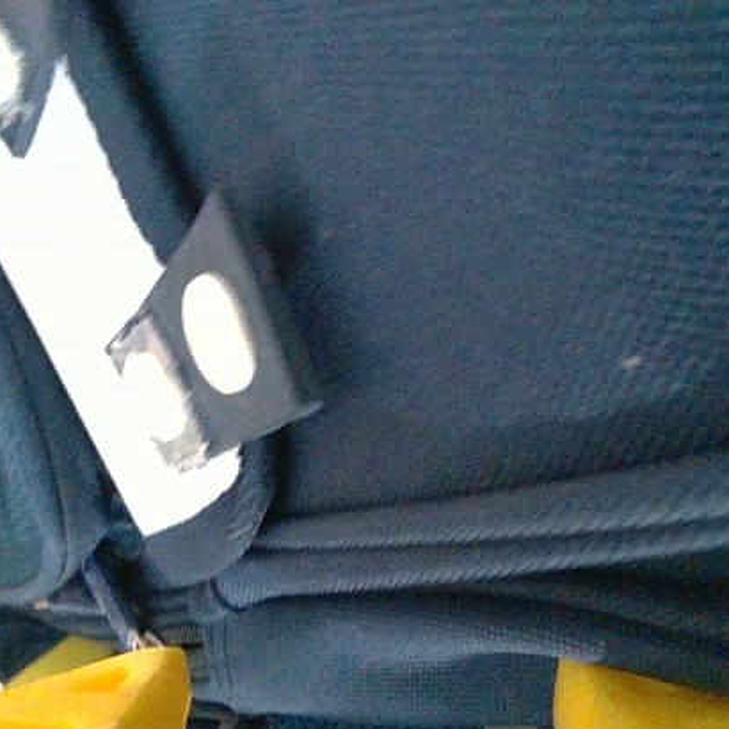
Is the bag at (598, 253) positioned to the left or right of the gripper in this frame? right
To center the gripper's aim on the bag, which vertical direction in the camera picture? up
